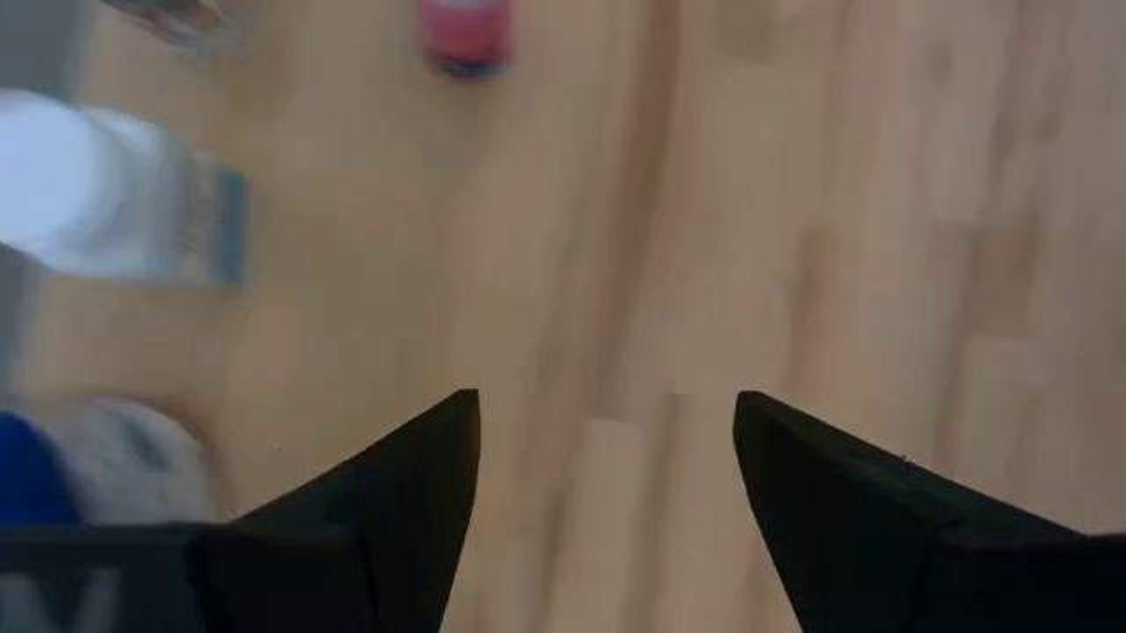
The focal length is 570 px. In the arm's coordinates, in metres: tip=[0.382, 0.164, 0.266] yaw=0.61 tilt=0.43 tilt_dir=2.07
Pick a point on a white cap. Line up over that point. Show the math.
White cap: at (64, 167)
Spot straight below the gripper: (563, 384)
Error right in the picture ≈ -0.136 m
Error up in the picture ≈ 0.062 m
Picture right, in the arm's axes = (cos(yaw), sin(yaw)) = (cos(0.61), sin(0.61)) = (0.820, 0.573)
Picture up, in the arm's axes = (-sin(yaw), cos(yaw)) = (-0.573, 0.820)
Move = error right × picture right + error up × picture up = -0.136 × (0.820, 0.573) + 0.062 × (-0.573, 0.820) = (-0.147, -0.027) m
Goal = tip + move = (0.382, 0.164) + (-0.147, -0.027) = (0.235, 0.137) m
Distance to move = √((-0.147)² + (-0.027)²) = 0.149 m
Lined up before the move (within 0.02 m)? 0.149 ≥ 0.02, so no
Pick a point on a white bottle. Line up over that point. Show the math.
White bottle: at (124, 210)
Spot straight below the gripper: (563, 384)
Error right in the picture ≈ -0.129 m
Error up in the picture ≈ 0.053 m
Picture right, in the arm's axes = (cos(yaw), sin(yaw)) = (cos(0.61), sin(0.61)) = (0.820, 0.573)
Picture up, in the arm's axes = (-sin(yaw), cos(yaw)) = (-0.573, 0.820)
Move = error right × picture right + error up × picture up = -0.129 × (0.820, 0.573) + 0.053 × (-0.573, 0.820) = (-0.136, -0.030) m
Goal = tip + move = (0.382, 0.164) + (-0.136, -0.030) = (0.246, 0.134) m
Distance to move = √((-0.136)² + (-0.030)²) = 0.139 m
Lined up before the move (within 0.02 m)? 0.139 ≥ 0.02, so no
